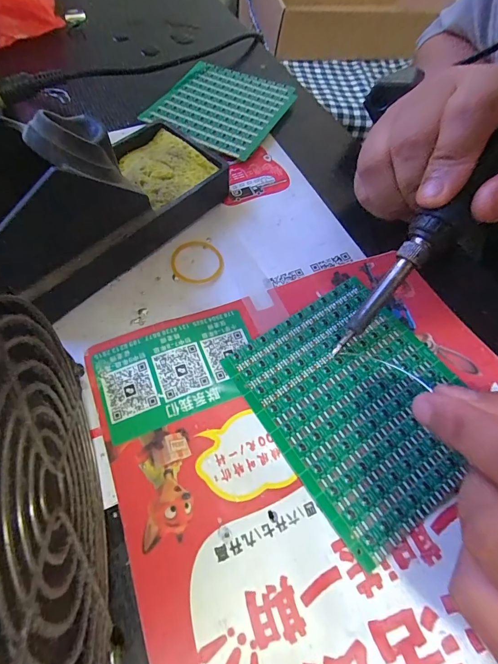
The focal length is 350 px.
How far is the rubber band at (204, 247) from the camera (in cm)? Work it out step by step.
Opposite edges: (170, 262), (224, 262)
Real size ≈ 3.3 cm
Size in the image = 224 − 170 = 54 px
Distance from the camera = focal length × real size ÷ size in the image = 350 × 3.3 ÷ 54 = 21.4 cm
